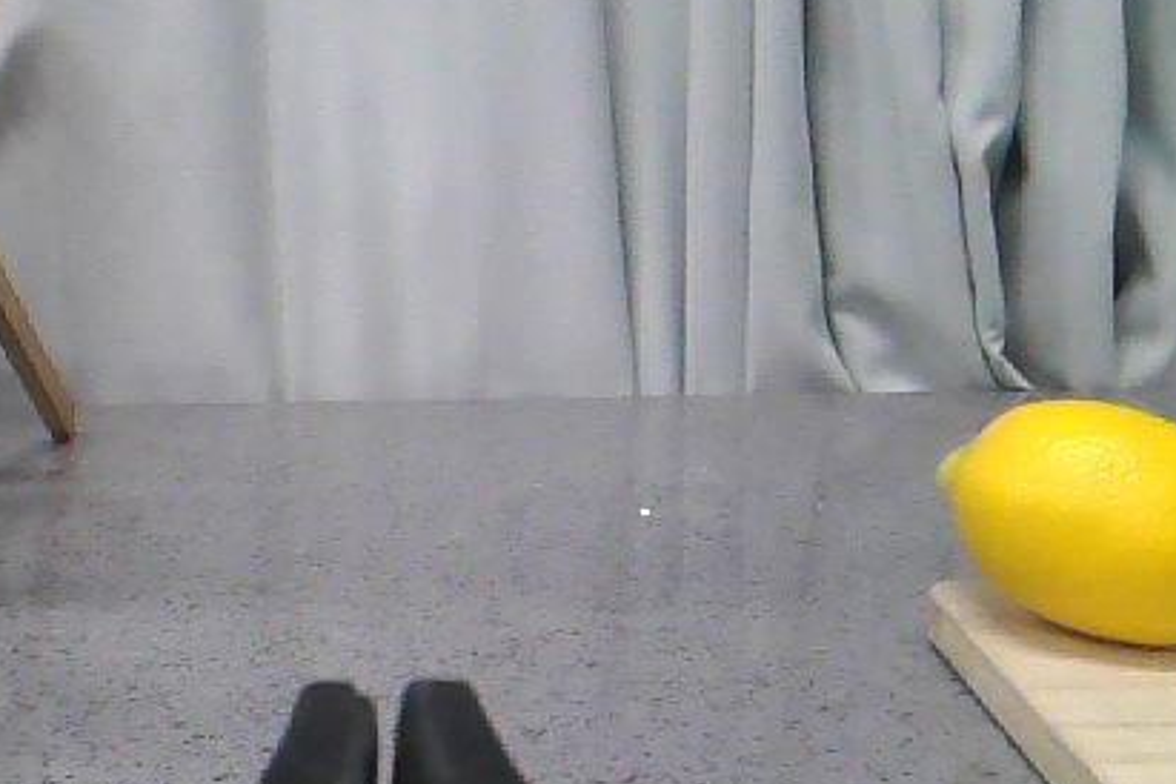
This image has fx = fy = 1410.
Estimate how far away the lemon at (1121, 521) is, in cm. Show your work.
Real span ≈ 6.2 cm
Endpoints: (1084, 634), (1156, 416)
Span in pixels = √((1156 - 1084)² + (634 - 416)²) = 230 px
Depth = focal length × real span / span in pixels = 1410 × 6.2 / 230 = 38.0 cm
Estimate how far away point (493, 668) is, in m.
0.440
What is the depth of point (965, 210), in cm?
72.5
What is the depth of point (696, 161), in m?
0.740
